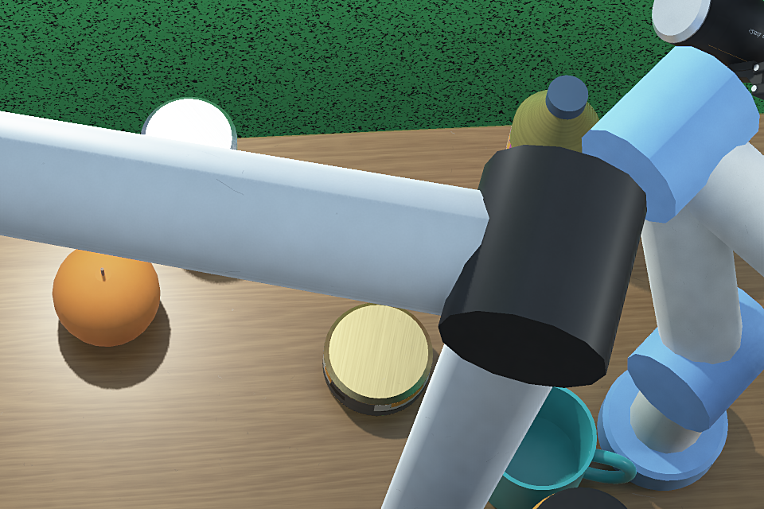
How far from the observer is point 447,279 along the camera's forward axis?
828 millimetres

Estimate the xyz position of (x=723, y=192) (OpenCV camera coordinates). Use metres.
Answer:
(0.207, -0.038, 1.204)

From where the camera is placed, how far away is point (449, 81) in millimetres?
2348

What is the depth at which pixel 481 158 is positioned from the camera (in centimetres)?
164.5

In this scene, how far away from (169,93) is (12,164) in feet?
4.768

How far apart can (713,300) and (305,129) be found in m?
1.185

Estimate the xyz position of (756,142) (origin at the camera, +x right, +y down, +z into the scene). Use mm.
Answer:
(314, -94, 1666)

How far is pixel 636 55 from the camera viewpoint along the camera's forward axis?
2.326 m

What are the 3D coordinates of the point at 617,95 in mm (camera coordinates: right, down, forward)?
(286, -194, 2416)

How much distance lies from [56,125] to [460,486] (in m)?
0.309

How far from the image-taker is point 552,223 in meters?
0.812

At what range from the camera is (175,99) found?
1529 mm

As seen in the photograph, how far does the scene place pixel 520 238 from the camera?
81.1 cm

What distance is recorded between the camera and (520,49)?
90.15 inches

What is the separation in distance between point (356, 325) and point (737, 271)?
322 millimetres

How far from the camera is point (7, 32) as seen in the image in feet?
7.081

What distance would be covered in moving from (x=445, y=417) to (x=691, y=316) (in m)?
0.379

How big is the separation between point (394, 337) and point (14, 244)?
1.038ft
